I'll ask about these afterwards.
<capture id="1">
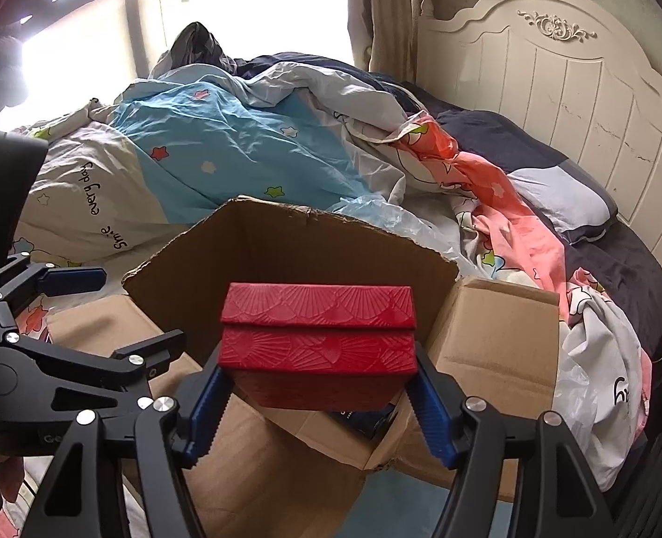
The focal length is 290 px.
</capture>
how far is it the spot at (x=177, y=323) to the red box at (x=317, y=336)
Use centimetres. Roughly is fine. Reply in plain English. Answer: The estimated distance from the red box at (x=317, y=336) to the spot at (x=177, y=323) is 24 cm.
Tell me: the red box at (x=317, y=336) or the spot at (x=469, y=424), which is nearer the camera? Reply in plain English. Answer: In the depth comparison of the red box at (x=317, y=336) and the spot at (x=469, y=424), the closer one is the spot at (x=469, y=424).
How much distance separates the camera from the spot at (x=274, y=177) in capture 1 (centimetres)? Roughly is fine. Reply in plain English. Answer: The distance from the camera to the spot at (x=274, y=177) in capture 1 is 48 cm.
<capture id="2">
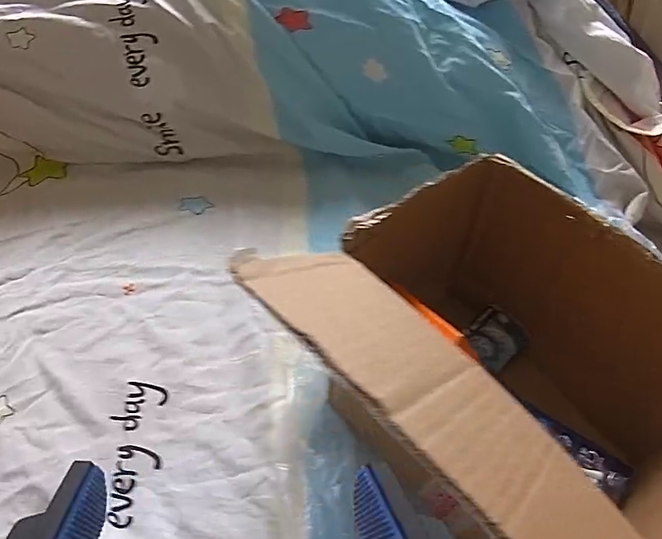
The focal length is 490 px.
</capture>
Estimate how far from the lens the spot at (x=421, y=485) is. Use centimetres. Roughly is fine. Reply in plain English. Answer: Looking through the camera, the spot at (x=421, y=485) is about 31 cm away.
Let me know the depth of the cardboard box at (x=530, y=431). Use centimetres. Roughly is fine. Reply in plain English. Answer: In camera coordinates, the cardboard box at (x=530, y=431) has a depth of 18 cm.
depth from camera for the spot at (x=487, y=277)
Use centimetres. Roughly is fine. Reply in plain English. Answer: The spot at (x=487, y=277) is at a depth of 40 cm.
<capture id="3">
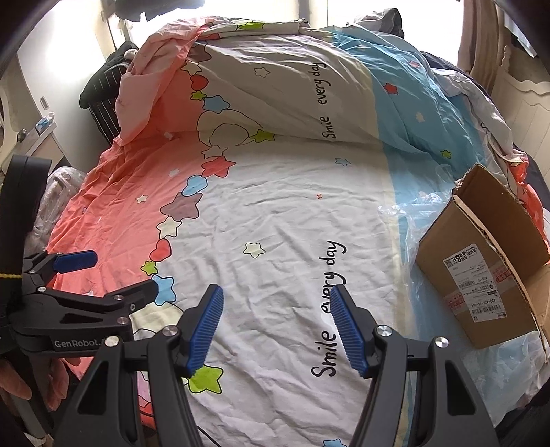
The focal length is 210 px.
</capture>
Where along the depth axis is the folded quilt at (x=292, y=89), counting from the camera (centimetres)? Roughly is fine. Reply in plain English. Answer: The estimated depth of the folded quilt at (x=292, y=89) from the camera is 39 cm.
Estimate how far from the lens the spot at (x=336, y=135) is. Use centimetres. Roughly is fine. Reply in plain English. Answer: Looking through the camera, the spot at (x=336, y=135) is about 45 cm away.
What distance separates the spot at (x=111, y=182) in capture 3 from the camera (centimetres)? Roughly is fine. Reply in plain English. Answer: From where the picture was taken, the spot at (x=111, y=182) in capture 3 is about 46 cm away.
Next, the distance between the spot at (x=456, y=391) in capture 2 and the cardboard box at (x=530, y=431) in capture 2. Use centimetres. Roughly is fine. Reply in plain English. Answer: Between the spot at (x=456, y=391) in capture 2 and the cardboard box at (x=530, y=431) in capture 2, the distance is 4 cm.
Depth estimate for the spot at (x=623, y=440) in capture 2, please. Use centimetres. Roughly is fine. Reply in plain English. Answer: The camera's distance to the spot at (x=623, y=440) in capture 2 comes out to 34 cm.
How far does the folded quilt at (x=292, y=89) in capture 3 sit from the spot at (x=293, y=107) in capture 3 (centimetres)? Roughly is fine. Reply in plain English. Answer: distance from the spot at (x=293, y=107) in capture 3 to the folded quilt at (x=292, y=89) in capture 3 is roughly 4 cm
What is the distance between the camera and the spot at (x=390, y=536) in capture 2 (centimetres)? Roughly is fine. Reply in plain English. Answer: The estimated depth of the spot at (x=390, y=536) in capture 2 from the camera is 9 cm.
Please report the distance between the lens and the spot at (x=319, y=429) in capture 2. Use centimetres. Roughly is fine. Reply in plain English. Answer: The scene depth at the spot at (x=319, y=429) in capture 2 is 34 cm.
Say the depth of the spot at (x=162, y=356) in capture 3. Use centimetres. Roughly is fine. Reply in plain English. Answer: Looking through the camera, the spot at (x=162, y=356) in capture 3 is about 6 cm away.
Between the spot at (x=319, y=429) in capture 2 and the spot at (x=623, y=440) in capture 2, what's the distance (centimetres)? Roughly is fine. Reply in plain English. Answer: The real-world distance between the spot at (x=319, y=429) in capture 2 and the spot at (x=623, y=440) in capture 2 is approximately 26 cm.
